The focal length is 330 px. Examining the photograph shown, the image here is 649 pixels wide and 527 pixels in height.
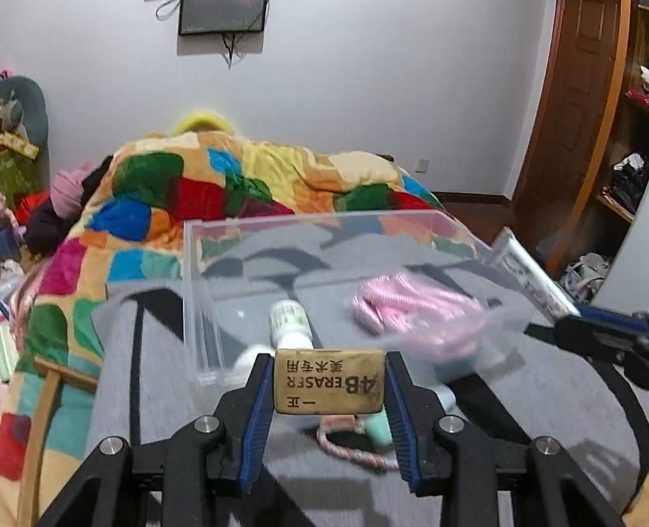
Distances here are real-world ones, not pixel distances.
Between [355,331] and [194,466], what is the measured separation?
22.0 centimetres

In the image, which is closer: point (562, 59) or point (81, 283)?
point (81, 283)

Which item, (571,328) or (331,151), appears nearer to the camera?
(571,328)

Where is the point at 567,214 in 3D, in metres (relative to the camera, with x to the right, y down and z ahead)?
(1.568, -0.337, 1.684)

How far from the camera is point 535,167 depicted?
1935 millimetres

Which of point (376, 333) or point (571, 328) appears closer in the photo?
point (571, 328)

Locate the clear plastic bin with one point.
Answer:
(207, 276)

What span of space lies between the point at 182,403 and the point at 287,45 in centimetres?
165.1

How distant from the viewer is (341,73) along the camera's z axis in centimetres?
151.6

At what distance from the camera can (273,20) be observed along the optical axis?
125.2 cm

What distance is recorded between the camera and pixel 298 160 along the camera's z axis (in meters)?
0.849

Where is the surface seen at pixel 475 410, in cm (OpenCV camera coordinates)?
(11.2, 10.7, 20.7)

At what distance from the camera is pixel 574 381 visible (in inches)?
8.88

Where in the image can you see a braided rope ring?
[352, 455]

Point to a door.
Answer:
[581,67]

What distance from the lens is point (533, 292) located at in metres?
0.147

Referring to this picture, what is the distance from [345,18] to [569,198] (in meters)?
1.703

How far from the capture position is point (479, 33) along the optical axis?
58.49 inches

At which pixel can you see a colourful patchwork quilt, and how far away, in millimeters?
(223, 185), 706 millimeters

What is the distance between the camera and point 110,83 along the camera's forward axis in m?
1.167

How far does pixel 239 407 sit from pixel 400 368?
5.4cm

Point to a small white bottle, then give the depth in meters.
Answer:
(290, 325), 0.228 meters

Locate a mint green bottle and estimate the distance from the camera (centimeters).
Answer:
(379, 429), 18.1 centimeters
